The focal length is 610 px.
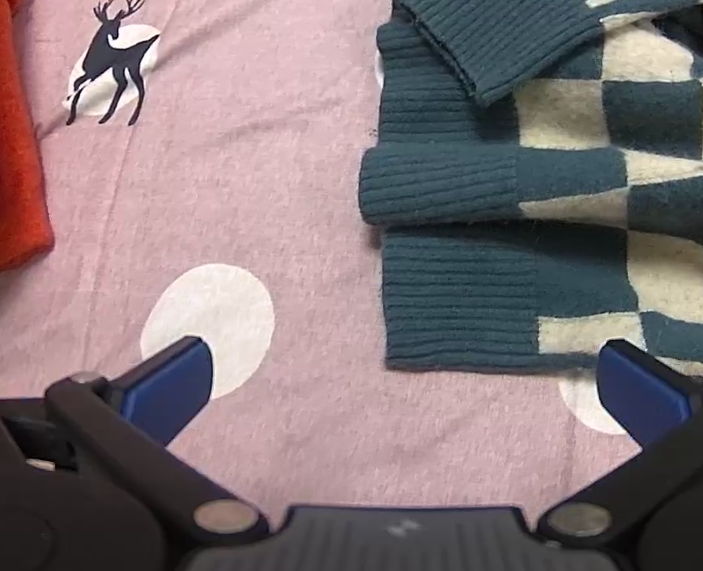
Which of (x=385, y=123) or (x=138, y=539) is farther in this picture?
(x=385, y=123)

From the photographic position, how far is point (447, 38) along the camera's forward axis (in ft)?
0.906

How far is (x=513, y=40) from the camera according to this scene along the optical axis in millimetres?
256

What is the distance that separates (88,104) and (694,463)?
1.162ft

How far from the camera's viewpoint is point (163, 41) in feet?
1.083

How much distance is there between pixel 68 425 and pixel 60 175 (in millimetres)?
280

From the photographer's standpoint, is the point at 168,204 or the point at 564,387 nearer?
the point at 564,387

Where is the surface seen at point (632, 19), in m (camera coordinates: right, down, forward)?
(0.128, -0.118, 0.234)

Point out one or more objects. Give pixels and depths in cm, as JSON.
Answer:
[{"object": "checked sweater", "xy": [636, 130], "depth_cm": 25.2}, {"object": "pink spotted bedsheet", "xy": [232, 17], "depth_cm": 32.7}]

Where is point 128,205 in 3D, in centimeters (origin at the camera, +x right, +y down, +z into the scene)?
(-12.2, -4.1, 31.2)

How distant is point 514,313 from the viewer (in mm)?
269

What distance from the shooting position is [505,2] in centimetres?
26.0

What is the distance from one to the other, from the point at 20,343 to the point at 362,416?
0.193 meters

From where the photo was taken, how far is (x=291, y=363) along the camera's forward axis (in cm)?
28.4

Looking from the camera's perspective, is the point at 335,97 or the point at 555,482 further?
the point at 335,97

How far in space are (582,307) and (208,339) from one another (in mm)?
177

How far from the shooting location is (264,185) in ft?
1.002

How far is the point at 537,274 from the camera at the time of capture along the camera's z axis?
268 millimetres
